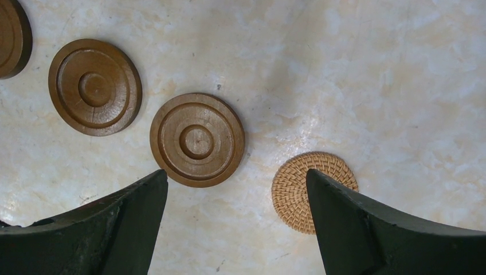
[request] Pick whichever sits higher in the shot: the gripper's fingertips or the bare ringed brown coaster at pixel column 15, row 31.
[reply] The bare ringed brown coaster at pixel column 15, row 31 is higher in the shot.
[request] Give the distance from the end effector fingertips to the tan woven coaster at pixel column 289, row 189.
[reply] My estimate: 155 mm.
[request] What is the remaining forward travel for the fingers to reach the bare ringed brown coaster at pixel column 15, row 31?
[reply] Around 190 mm forward.
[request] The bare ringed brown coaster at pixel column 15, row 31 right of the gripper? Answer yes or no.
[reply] no
